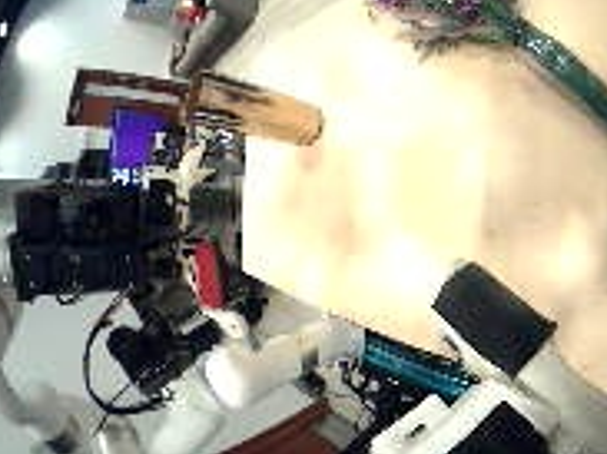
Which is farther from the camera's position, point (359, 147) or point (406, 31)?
point (359, 147)

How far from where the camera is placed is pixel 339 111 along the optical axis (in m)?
0.509

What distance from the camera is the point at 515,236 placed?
268 millimetres

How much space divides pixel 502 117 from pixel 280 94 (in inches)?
16.01

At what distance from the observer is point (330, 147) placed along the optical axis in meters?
0.535

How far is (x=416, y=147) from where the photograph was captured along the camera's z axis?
15.02 inches

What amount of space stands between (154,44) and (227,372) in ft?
14.636

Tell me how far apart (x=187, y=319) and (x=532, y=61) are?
0.525m

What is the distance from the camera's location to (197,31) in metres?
2.436

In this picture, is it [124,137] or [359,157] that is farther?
[124,137]

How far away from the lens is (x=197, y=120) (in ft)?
1.370

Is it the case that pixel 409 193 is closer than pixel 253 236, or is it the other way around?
pixel 409 193

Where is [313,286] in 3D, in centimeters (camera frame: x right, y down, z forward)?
(2.2, 14.3, 59.5)

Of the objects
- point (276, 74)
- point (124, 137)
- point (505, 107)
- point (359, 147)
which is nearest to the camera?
point (505, 107)

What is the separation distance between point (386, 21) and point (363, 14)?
75mm

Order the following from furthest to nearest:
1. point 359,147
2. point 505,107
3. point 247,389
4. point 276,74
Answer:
point 276,74 > point 359,147 > point 247,389 > point 505,107

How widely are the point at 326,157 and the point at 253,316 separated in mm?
1941

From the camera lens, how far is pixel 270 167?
2.353 ft

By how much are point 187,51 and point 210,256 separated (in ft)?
8.910

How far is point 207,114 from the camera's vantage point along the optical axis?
407 mm

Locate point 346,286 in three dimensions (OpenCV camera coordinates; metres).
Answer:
(0.088, 0.126, 0.514)

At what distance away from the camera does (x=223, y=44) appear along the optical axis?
265.0cm

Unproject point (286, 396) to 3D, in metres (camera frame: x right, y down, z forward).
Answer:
(-0.157, 1.250, 1.662)
